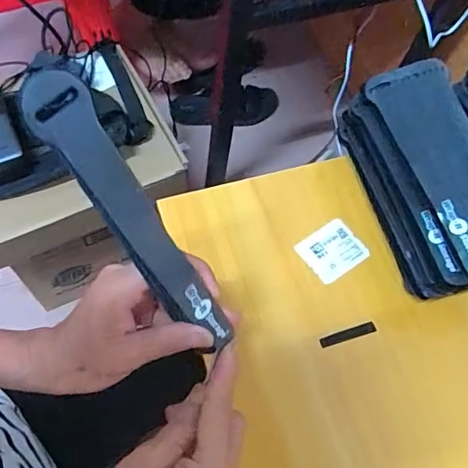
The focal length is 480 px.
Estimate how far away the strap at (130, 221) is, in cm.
24.2
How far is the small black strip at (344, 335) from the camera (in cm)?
43.7
